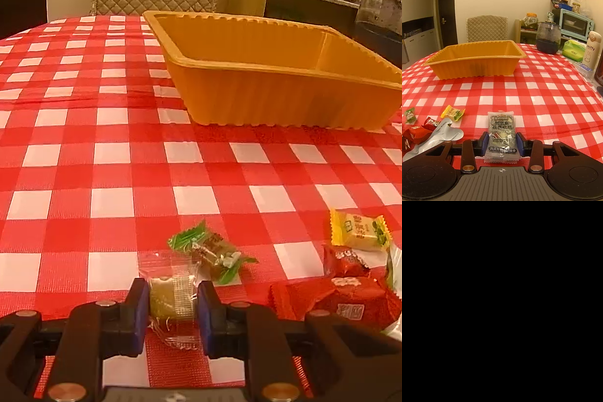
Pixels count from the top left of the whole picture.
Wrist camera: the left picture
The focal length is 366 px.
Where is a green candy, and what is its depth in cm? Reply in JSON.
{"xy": [209, 252], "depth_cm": 19.2}
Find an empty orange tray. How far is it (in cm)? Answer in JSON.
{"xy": [282, 105], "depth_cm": 30.5}
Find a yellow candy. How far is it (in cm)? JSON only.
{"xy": [358, 230], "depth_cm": 21.8}
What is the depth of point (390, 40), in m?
0.529
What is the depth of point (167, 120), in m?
0.320
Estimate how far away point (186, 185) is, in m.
0.256
